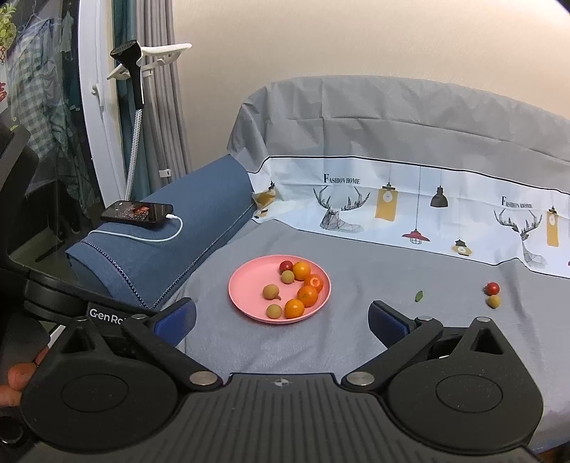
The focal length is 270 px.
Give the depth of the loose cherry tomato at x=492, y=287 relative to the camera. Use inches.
17.6 in.
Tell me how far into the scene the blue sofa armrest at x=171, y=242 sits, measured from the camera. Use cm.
48.7 cm.
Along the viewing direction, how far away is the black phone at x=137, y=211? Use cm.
49.0 cm.
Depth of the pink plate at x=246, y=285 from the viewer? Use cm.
54.1 cm.
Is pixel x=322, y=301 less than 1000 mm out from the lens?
Yep.
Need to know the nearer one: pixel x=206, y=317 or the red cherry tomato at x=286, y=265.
Pixel x=206, y=317.
